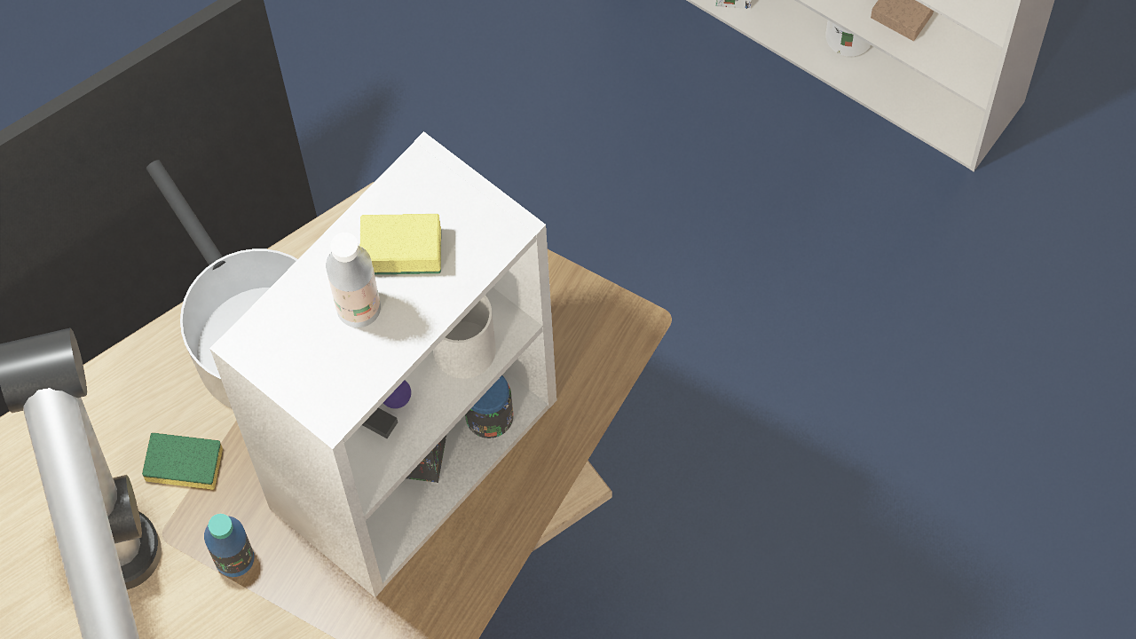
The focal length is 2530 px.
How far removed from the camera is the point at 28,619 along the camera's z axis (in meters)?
3.34

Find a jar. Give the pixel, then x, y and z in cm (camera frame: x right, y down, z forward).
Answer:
(492, 411), at (-10.0, 12.1, 332.6)

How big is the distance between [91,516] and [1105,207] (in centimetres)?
212.8

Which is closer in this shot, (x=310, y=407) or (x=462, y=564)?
(x=310, y=407)

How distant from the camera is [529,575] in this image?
4.14 metres

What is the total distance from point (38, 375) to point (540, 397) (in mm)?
755

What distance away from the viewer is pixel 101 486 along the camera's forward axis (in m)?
3.15

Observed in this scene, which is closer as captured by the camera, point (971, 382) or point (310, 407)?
point (310, 407)

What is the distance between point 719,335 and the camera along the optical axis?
4314 mm

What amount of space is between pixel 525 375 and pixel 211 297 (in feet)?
1.49

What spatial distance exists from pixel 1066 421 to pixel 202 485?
5.164 ft

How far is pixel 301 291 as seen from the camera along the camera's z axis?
2.93 metres

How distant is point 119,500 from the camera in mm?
3197

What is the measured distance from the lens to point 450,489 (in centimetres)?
338.1

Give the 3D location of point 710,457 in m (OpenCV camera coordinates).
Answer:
(0.238, 0.231, 4.223)

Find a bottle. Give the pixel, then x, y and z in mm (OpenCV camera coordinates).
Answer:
[228,545], at (-438, 292, 3262)

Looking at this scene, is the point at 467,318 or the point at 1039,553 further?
the point at 1039,553

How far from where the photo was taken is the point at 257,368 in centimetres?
288.9

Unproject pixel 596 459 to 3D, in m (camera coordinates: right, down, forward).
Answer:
(0.048, 0.234, 4.226)
